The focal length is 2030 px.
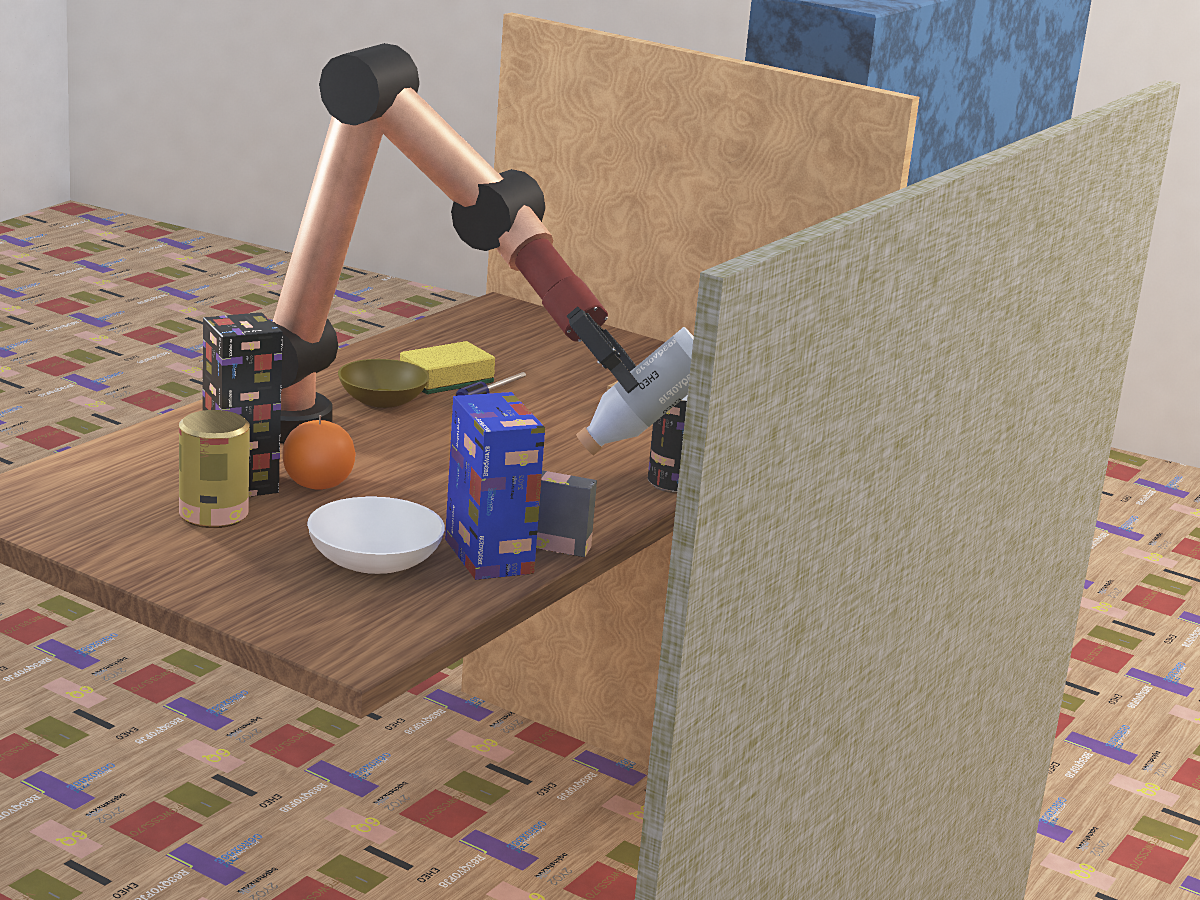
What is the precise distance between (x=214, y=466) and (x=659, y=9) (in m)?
2.76

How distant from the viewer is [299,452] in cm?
224.3

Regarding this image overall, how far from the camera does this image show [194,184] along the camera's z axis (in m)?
5.38

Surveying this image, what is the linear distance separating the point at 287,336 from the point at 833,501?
2.612 ft

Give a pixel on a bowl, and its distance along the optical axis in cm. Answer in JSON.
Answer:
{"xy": [383, 381], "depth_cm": 258.3}

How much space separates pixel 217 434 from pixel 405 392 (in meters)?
0.41

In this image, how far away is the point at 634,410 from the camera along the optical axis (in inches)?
85.84

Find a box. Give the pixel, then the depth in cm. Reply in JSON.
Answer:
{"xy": [494, 484], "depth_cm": 206.9}

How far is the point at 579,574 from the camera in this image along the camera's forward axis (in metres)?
2.16

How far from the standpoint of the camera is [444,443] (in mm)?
2438

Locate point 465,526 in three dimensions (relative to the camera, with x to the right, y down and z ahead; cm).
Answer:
(-14.1, 8.0, 212.0)

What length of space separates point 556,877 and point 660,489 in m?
0.71

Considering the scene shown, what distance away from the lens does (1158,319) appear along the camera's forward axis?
14.288 feet

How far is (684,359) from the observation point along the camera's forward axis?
2.17 meters

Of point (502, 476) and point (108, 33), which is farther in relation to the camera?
point (108, 33)

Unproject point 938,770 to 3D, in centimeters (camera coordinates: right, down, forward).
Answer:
(38.6, 36.5, 230.8)

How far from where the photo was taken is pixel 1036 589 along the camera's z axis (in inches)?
96.03

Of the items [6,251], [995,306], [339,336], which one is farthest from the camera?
[6,251]

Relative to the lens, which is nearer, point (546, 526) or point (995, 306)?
point (995, 306)
